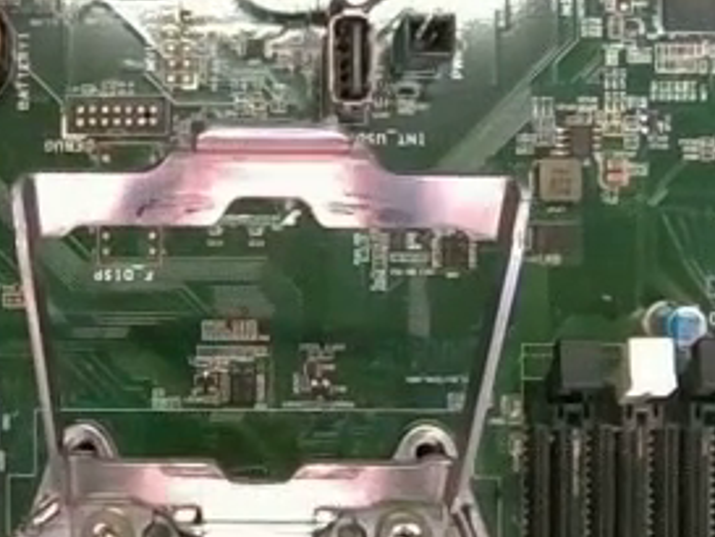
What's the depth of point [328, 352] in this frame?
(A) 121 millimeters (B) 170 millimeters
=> (B) 170 millimeters
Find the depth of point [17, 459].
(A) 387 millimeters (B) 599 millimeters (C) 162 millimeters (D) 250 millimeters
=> (C) 162 millimeters
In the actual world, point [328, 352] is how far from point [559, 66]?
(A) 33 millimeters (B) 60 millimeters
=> (B) 60 millimeters
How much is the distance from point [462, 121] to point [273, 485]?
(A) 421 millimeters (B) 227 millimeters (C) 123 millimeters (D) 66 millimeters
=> (D) 66 millimeters
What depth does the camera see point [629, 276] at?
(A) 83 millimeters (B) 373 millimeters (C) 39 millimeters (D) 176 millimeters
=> (D) 176 millimeters
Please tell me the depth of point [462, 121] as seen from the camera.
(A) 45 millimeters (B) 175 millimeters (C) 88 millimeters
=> (B) 175 millimeters
